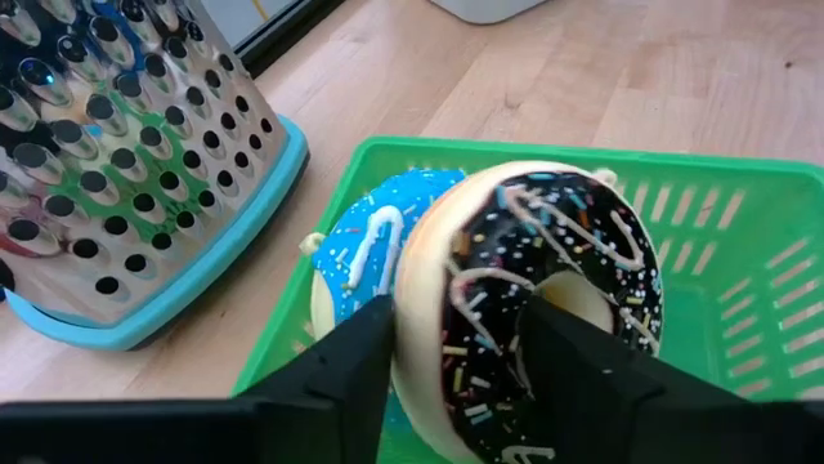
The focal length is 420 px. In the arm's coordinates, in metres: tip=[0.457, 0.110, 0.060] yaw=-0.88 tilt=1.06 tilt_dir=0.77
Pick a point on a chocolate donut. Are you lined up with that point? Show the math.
Chocolate donut: pixel (487, 329)
Spot straight below the gripper: (453, 308)
Gap right in the image ≈ 0.008 m
Gap up in the image ≈ -0.016 m
Image right, in the arm's axes = (cos(yaw), sin(yaw)) = (cos(-0.88), sin(-0.88)) = (0.637, -0.771)
Image up, in the arm's axes = (-sin(yaw), cos(yaw)) = (0.771, 0.637)
Move = gap right × image right + gap up × image up = 0.008 × (0.637, -0.771) + (-0.016) × (0.771, 0.637) = (-0.007, -0.016) m
New position = tip + move = (0.457, 0.110) + (-0.007, -0.016) = (0.450, 0.094) m
Length of the move = √((-0.007)² + (-0.016)²) = 0.017 m
Lined up (within 0.02 m)? 0.017 < 0.02, so yes
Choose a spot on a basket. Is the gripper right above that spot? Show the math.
Basket: pixel (747, 282)
Spot straight below the gripper: (453, 308)
Gap right in the image ≈ 0.097 m
Gap up in the image ≈ 0.020 m
Image right, in the arm's axes = (cos(yaw), sin(yaw)) = (cos(-0.88), sin(-0.88)) = (0.637, -0.771)
Image up, in the arm's axes = (-sin(yaw), cos(yaw)) = (0.771, 0.637)
Move = gap right × image right + gap up × image up = 0.097 × (0.637, -0.771) + 0.020 × (0.771, 0.637) = (0.077, -0.062) m
New position = tip + move = (0.457, 0.110) + (0.077, -0.062) = (0.534, 0.048) m
Length of the move = √(0.077² + (-0.062)²) = 0.099 m
Lined up (within 0.02 m)? 0.099 ≥ 0.02, so no
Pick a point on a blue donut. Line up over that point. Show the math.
Blue donut: pixel (367, 251)
Spot straight below the gripper: (453, 308)
Gap right in the image ≈ -0.022 m
Gap up in the image ≈ 0.016 m
Image right, in the arm's axes = (cos(yaw), sin(yaw)) = (cos(-0.88), sin(-0.88)) = (0.637, -0.771)
Image up, in the arm's axes = (-sin(yaw), cos(yaw)) = (0.771, 0.637)
Move = gap right × image right + gap up × image up = -0.022 × (0.637, -0.771) + 0.016 × (0.771, 0.637) = (-0.002, 0.027) m
New position = tip + move = (0.457, 0.110) + (-0.002, 0.027) = (0.455, 0.137) m
Length of the move = √((-0.002)² + 0.027²) = 0.027 m
Lined up before the move (within 0.02 m)? 0.027 ≥ 0.02, so no
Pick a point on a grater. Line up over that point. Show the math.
Grater: pixel (116, 156)
Spot straight below the gripper: (453, 308)
Gap right in the image ≈ -0.114 m
Gap up in the image ≈ 0.061 m
Image right, in the arm's axes = (cos(yaw), sin(yaw)) = (cos(-0.88), sin(-0.88)) = (0.637, -0.771)
Image up, in the arm's axes = (-sin(yaw), cos(yaw)) = (0.771, 0.637)
Move = gap right × image right + gap up × image up = -0.114 × (0.637, -0.771) + 0.061 × (0.771, 0.637) = (-0.026, 0.127) m
New position = tip + move = (0.457, 0.110) + (-0.026, 0.127) = (0.431, 0.237) m
Length of the move = √((-0.026)² + 0.127²) = 0.130 m
Lined up before the move (within 0.02 m)? 0.130 ≥ 0.02, so no
